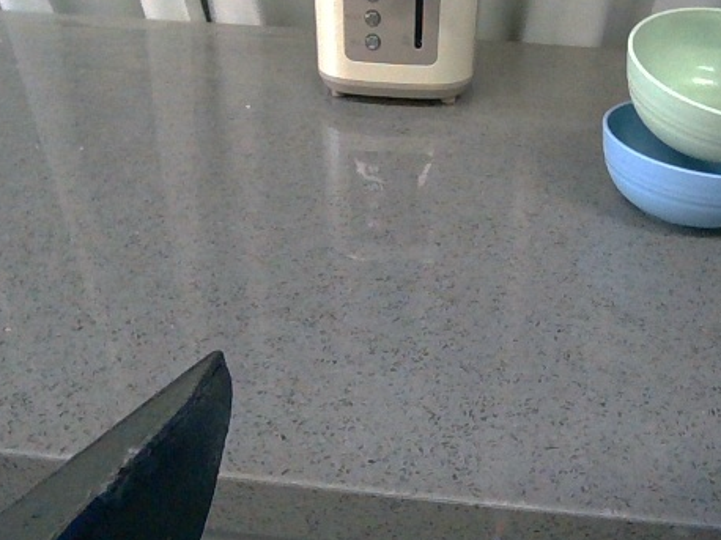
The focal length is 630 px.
gap fingertips the green bowl at <702, 65> (m):
0.434
fingertips → the blue bowl at <677, 188> (m):
0.325
